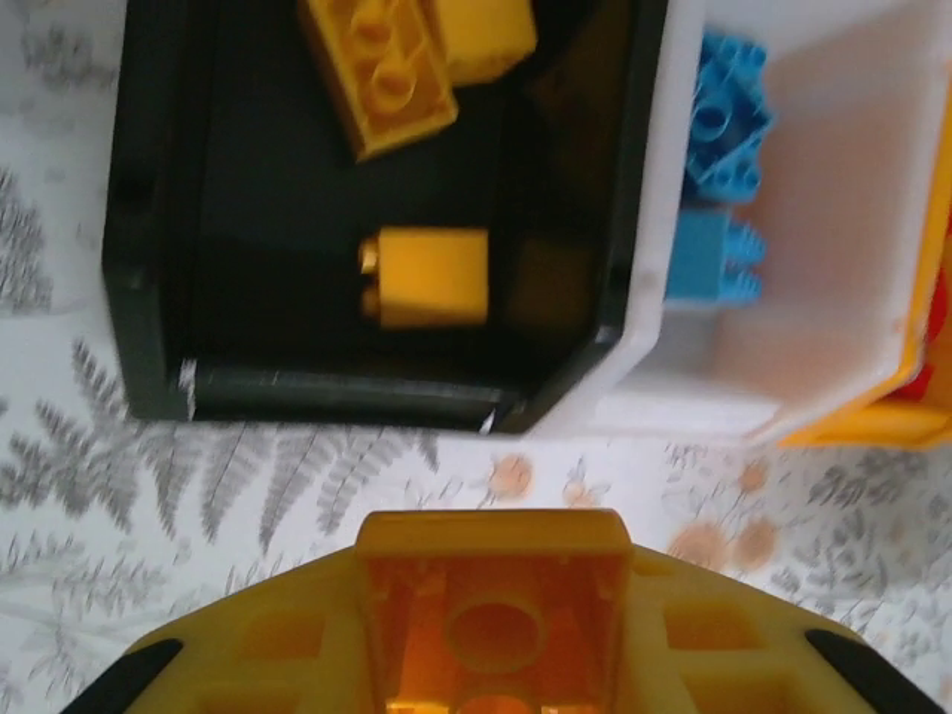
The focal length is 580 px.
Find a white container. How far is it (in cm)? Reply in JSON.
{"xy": [857, 70], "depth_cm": 21.7}
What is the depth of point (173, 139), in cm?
11.1
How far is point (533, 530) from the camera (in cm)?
6.7
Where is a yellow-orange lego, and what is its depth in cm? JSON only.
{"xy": [378, 58], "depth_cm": 17.5}
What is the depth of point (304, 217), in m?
0.19
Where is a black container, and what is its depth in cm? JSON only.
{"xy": [243, 204], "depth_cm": 18.4}
